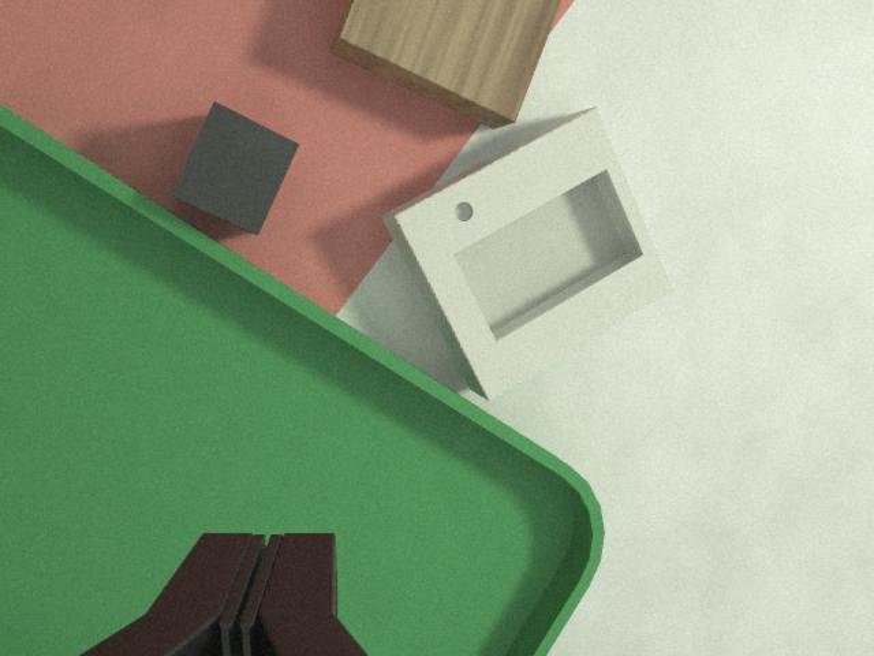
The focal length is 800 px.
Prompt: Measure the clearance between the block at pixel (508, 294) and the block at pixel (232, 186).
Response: 2.0 inches

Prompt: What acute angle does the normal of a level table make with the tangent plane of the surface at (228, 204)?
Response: 90°

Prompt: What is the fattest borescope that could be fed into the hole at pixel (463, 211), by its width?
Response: 0.3 inches

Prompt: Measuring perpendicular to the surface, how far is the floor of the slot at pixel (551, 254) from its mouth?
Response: 0.6 inches

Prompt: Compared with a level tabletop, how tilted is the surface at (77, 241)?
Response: 0°

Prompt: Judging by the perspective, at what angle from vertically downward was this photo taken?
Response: 18°

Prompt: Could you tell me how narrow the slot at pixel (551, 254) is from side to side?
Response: 1.8 inches

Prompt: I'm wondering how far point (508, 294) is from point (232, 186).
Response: 5.6 inches

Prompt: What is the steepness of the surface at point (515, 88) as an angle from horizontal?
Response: 0°

